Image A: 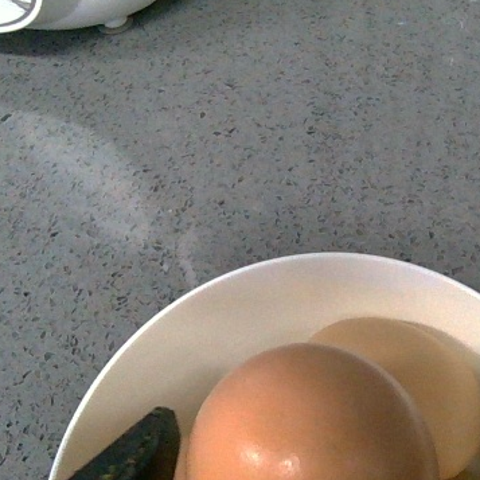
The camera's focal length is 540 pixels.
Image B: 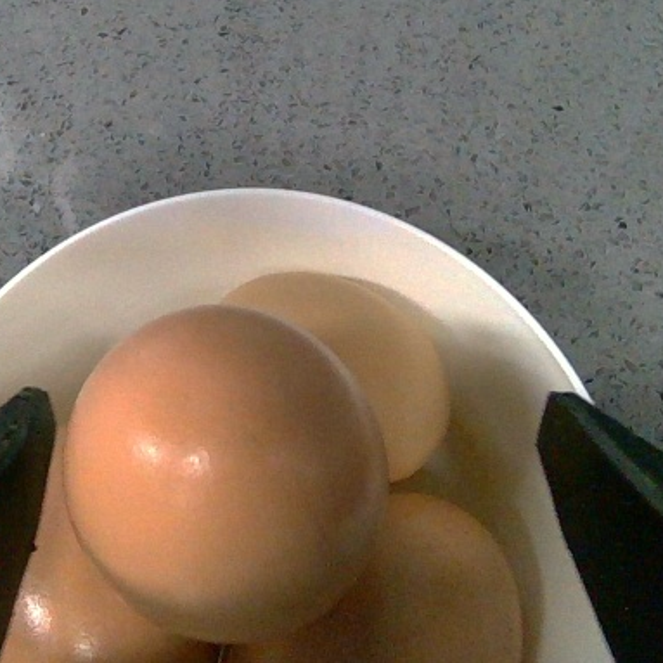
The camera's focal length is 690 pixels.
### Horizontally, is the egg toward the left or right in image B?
Left

